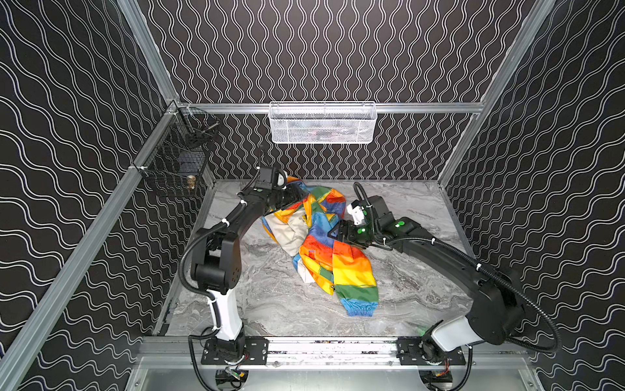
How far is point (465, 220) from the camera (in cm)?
107.6
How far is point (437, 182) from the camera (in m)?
1.240
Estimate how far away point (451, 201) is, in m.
1.193
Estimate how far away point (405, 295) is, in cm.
86.8
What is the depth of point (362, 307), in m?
0.836
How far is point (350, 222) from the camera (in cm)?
73.2
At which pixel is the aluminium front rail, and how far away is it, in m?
(304, 354), 0.762 m
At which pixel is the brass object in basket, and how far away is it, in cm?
(191, 178), 82.0 cm
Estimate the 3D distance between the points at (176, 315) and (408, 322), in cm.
78.7
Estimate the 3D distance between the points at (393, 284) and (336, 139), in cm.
57.9
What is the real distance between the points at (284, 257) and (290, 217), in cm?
17.1
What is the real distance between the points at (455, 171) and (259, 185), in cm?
94.7
